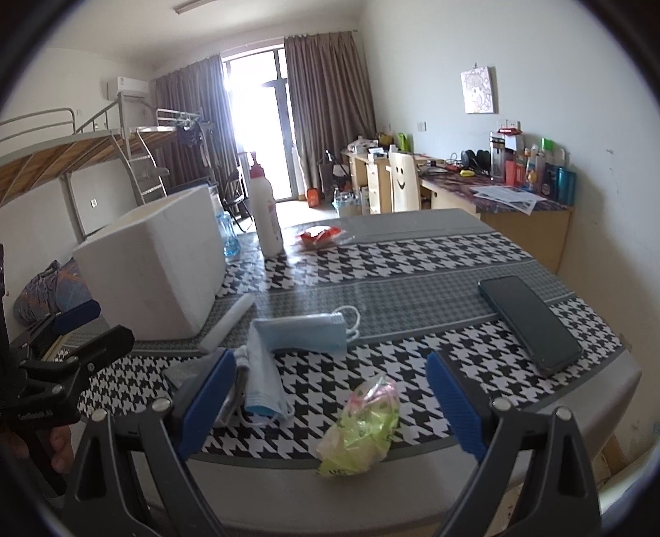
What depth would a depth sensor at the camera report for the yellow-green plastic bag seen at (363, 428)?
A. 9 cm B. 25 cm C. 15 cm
C.

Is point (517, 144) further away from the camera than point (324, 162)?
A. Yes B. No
B.

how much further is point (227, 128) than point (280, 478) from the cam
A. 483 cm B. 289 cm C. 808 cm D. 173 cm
B.

